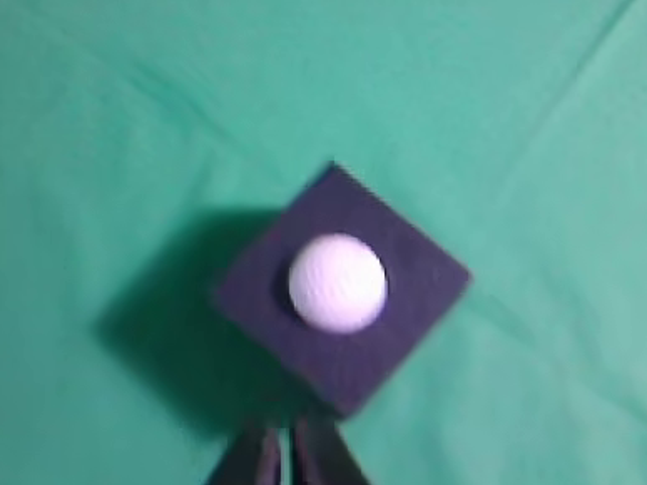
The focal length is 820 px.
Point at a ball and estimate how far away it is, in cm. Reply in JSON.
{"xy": [335, 283], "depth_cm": 35.8}
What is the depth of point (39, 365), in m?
0.46
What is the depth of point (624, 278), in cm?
44.4
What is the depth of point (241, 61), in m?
0.49
